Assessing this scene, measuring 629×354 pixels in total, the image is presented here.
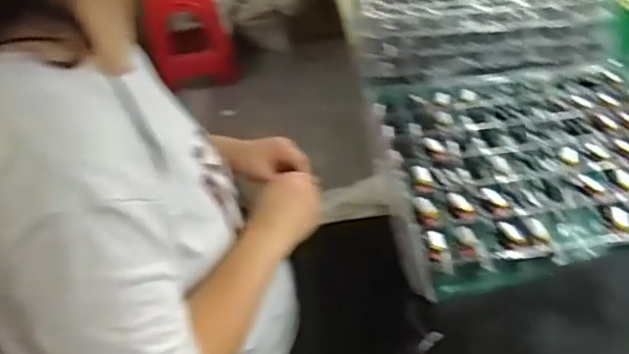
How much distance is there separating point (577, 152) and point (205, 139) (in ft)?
1.644

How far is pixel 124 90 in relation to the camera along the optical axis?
596 millimetres

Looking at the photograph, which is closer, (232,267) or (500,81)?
(232,267)

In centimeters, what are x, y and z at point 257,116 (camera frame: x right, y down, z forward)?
(-25.5, -28.7, 288.3)

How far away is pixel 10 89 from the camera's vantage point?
526 mm

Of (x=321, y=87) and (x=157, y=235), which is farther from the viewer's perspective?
(x=321, y=87)

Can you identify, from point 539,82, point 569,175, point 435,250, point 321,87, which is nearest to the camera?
point 435,250

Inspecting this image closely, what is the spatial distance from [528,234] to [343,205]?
105.9 centimetres

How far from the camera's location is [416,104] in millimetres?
927

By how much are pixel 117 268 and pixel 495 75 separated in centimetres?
72.5

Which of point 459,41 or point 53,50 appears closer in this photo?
point 53,50

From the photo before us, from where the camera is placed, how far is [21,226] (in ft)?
1.684

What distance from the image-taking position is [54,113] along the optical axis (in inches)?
21.16

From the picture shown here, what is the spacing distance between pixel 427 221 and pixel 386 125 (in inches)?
10.18

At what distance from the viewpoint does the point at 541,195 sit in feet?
2.339

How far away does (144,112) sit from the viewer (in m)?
0.631

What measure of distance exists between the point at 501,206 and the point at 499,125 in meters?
0.207

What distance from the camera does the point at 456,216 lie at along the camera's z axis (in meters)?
0.705

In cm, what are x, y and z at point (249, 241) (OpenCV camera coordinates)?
(-7.2, 7.6, 71.1)

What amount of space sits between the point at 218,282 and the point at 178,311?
99 mm

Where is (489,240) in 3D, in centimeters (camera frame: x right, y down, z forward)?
(20.2, 7.4, 65.6)

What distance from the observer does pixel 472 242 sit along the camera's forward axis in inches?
25.86

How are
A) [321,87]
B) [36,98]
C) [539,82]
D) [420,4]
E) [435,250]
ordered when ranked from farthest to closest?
[321,87] → [420,4] → [539,82] → [435,250] → [36,98]
